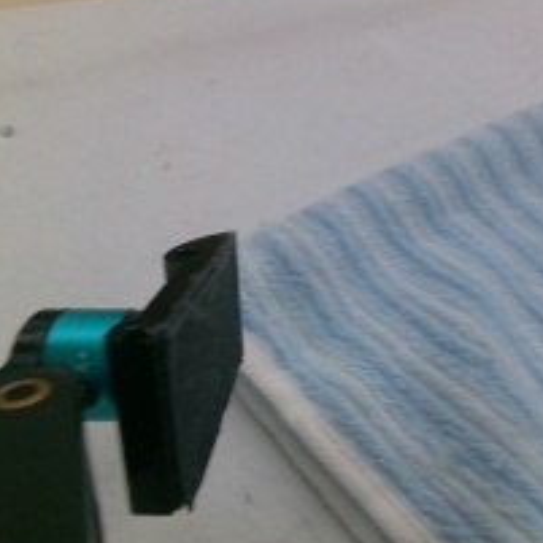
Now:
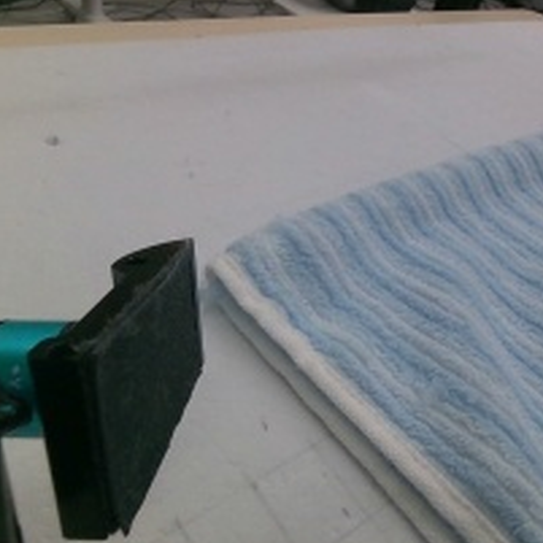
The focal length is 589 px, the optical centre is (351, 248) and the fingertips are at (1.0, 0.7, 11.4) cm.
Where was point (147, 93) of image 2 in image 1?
[119, 61]
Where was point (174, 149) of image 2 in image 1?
[148, 134]
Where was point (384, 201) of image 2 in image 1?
[392, 194]
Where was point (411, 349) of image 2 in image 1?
[423, 392]
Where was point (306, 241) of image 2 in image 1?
[297, 256]
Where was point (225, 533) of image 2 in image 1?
out of view
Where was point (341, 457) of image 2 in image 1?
[340, 537]
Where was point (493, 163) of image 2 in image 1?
[521, 134]
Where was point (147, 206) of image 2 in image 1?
[114, 211]
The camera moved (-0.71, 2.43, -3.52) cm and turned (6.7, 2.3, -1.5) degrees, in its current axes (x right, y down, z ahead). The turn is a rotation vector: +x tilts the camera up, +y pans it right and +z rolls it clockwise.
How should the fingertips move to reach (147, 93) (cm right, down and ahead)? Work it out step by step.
Match in image 1: (119, 61)
Lens distortion: small
Without the rotation = (119, 61) rotated by (-6.7, -2.3, 1.5) degrees = (103, 126)
Shift in x = 103 - 147 = -44 px
Pixels from centre = 103 - 351 = -248 px
Depth = (focal length × move right - pixels from centre × move ahead) / shift = (589 × (-0.71) - (-248) × (-3.52)) / (-44) = (-418.19 - 872.96) / (-44) = -1291.15 / (-44) = 29.3 cm
Right of the camera = (x - centre x) × depth / focal length = (147 - 351) × 29.3 / 589 = -10.1 cm
Down from the camera = (y - centre y) × depth / focal length = (93 - 248) × 29.3 / 589 = -7.7 cm
From the fingertips = (right, down, depth) - fingertips = (-10.1, -7.7, 29.3) - (1.0, 0.7, 11.4) = (-11.1, -8.4, 17.9) cm
Between the fingers? no
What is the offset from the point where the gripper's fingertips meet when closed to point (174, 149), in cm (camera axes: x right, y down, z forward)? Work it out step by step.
Match in image 1: (148, 134)
Lens distortion: small
Without the rotation = (148, 134) rotated by (-6.7, -2.3, 1.5) degrees = (127, 198)
Shift in y = 198 - 149 = 49 px
Pixels from centre = 198 - 248 = -50 px
Depth = (focal length × move down - pixels from centre × move ahead) / shift = (589 × 2.43 - (-50) × (-3.52)) / 49 = (1431.27 - 176) / 49 = 1255.27 / 49 = 25.6 cm
Right of the camera = (x - centre x) × depth / focal length = (174 - 351) × 25.6 / 589 = -7.7 cm
Down from the camera = (y - centre y) × depth / focal length = (149 - 248) × 25.6 / 589 = -4.3 cm
From the fingertips = (right, down, depth) - fingertips = (-7.7, -4.3, 25.6) - (1.0, 0.7, 11.4) = (-8.7, -5.0, 14.2) cm
Between the fingers? no
